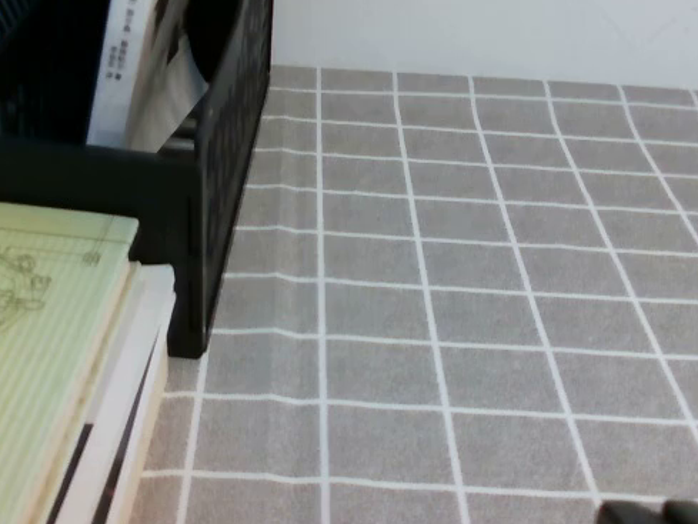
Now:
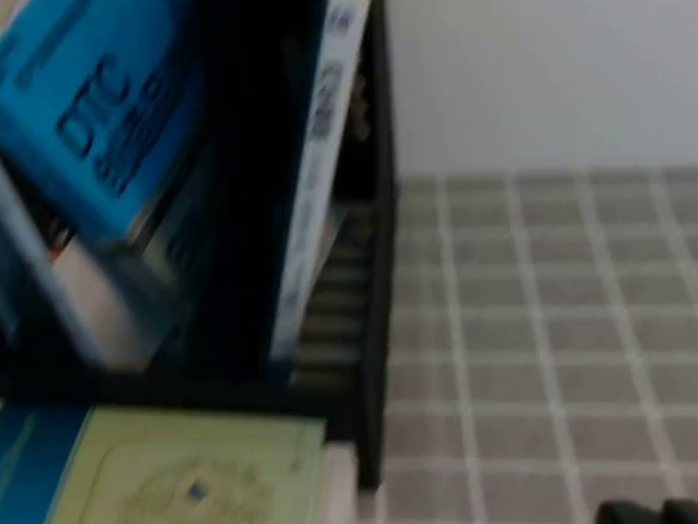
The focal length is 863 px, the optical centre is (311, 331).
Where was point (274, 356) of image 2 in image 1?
[91, 143]
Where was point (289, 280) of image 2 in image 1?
[109, 19]
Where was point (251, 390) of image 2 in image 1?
[48, 153]
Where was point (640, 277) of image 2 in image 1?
[520, 176]
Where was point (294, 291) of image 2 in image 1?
[117, 42]
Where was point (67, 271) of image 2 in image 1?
out of view
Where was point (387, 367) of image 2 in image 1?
[234, 230]
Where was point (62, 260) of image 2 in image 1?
out of view
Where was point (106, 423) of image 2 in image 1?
out of view
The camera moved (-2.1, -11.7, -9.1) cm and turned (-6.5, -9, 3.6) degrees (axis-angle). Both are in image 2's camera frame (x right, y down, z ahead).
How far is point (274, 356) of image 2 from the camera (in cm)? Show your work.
Match in image 1: (91, 143)
Lens distortion: small
Without the rotation = (91, 143) rotated by (6.5, 9, -3.6) degrees = (212, 54)
Disparity in y = 54 − 356 = -302 px
Pixels from centre = 54 − 331 = -277 px
Depth = (focal length × move down − pixels from centre × move ahead) ÷ disparity = (863 × (-11.7) − (-277) × (-9.1)) ÷ (-302) = (-10097.1 − 2520.7) ÷ (-302) = -12617.8 ÷ (-302) = 41.8 cm
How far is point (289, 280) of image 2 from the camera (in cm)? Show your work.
Match in image 1: (109, 19)
Lens distortion: small
Without the rotation = (109, 19) rotated by (6.5, 9, -3.6) degrees = (219, -77)
Disparity in y = -77 − 280 = -357 px
Pixels from centre = -77 − 331 = -408 px
Depth = (focal length × move down − pixels from centre × move ahead) ÷ disparity = (863 × (-11.7) − (-408) × (-9.1)) ÷ (-357) = (-10097.1 − 3712.8) ÷ (-357) = -13809.9 ÷ (-357) = 38.7 cm
